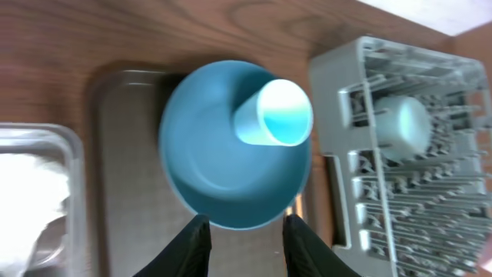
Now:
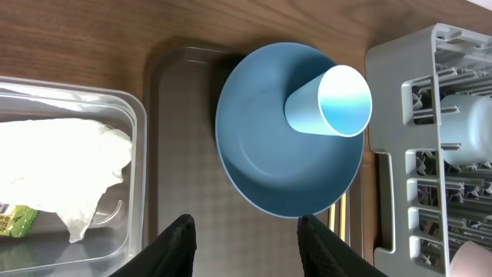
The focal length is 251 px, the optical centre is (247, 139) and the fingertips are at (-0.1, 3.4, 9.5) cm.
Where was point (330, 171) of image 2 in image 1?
[281, 179]
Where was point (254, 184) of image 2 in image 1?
[208, 199]
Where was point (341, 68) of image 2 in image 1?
[278, 82]
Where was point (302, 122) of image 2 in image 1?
[250, 135]
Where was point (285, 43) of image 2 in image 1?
[225, 61]
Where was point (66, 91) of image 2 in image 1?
out of view
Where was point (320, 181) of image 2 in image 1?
[273, 189]
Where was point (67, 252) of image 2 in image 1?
out of view
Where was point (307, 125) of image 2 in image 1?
[255, 137]
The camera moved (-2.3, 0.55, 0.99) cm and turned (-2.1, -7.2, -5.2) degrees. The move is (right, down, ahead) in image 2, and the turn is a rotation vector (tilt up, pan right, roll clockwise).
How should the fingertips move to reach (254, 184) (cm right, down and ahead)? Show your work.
In image 1: (208, 199)
Lens distortion: small
Without the rotation = (208, 199) rotated by (2.1, 7.2, 5.2) degrees = (235, 186)
Disparity in x = 235 − 254 = -19 px
Pixels from centre = 235 − 247 = -12 px
Depth = (focal length × move right − pixels from centre × move ahead) / disparity = (251 × (-2.3) − (-12) × 0.99) / (-19) = (-577.3 − (-11.88)) / (-19) = -565.42 / (-19) = 29.8 cm
Right of the camera = (x − centre x) × depth / focal length = (254 − 247) × 29.8 / 251 = 0.8 cm
Down from the camera = (y − centre y) × depth / focal length = (184 − 139) × 29.8 / 251 = 5.3 cm
From the fingertips = (right, down, depth) − fingertips = (0.8, 5.3, 29.8) − (-0.1, 3.4, 9.5) = (0.9, 1.9, 20.3) cm
Between the fingers? no
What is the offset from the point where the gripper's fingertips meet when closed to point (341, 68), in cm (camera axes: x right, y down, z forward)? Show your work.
In image 1: (278, 82)
Lens distortion: small
Without the rotation = (278, 82) rotated by (2.1, 7.2, 5.2) degrees = (317, 75)
Disparity in x = 317 − 341 = -24 px
Pixels from centre = 317 − 247 = 70 px
Depth = (focal length × move right − pixels from centre × move ahead) / disparity = (251 × (-2.3) − 70 × 0.99) / (-24) = (-577.3 − 69.3) / (-24) = -646.6 / (-24) = 26.9 cm
Right of the camera = (x − centre x) × depth / focal length = (341 − 247) × 26.9 / 251 = 10.1 cm
Down from the camera = (y − centre y) × depth / focal length = (68 − 139) × 26.9 / 251 = -7.6 cm
From the fingertips = (right, down, depth) − fingertips = (10.1, -7.6, 26.9) − (-0.1, 3.4, 9.5) = (10.2, -11.0, 17.4) cm
Between the fingers? no
